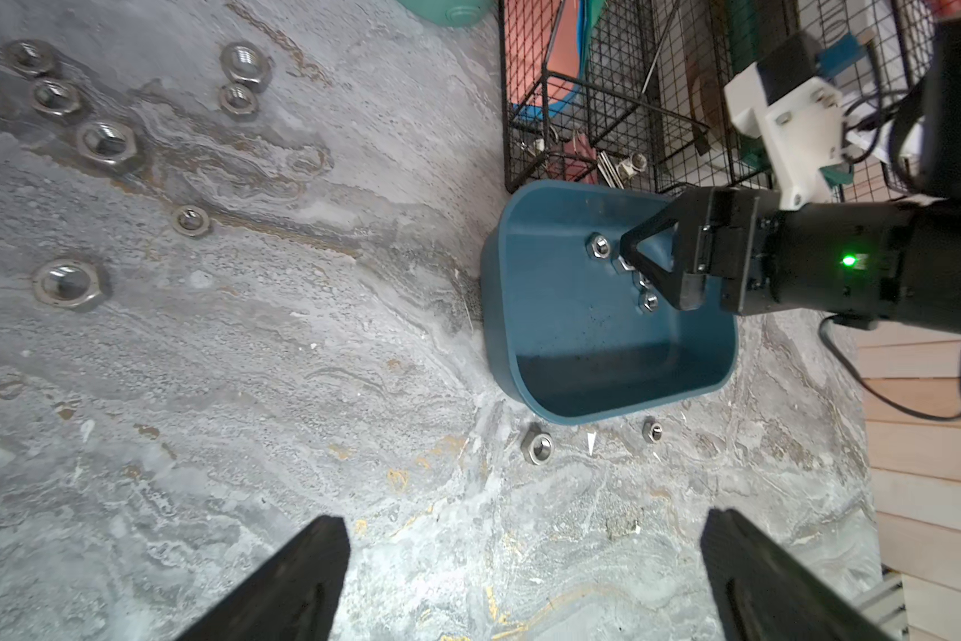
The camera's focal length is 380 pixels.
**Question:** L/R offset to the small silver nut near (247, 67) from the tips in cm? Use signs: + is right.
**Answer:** -17.9

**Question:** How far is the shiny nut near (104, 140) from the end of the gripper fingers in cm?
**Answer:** 29.3

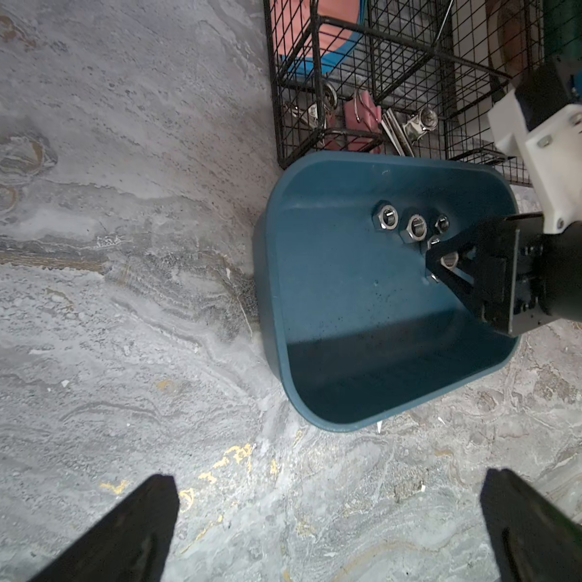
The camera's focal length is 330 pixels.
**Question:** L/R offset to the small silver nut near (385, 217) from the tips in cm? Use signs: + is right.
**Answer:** 4.9

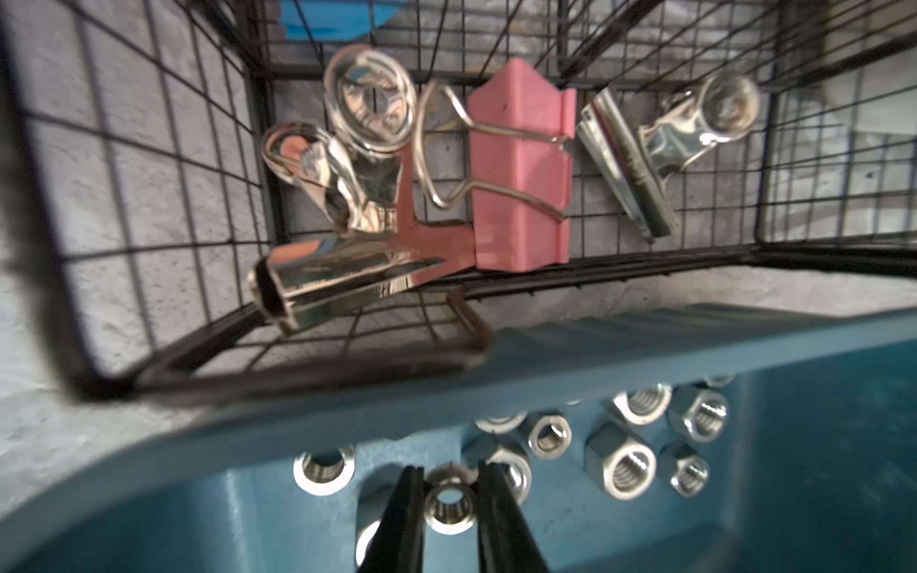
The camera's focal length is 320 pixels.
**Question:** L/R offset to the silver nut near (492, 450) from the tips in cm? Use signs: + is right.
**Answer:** 1.5

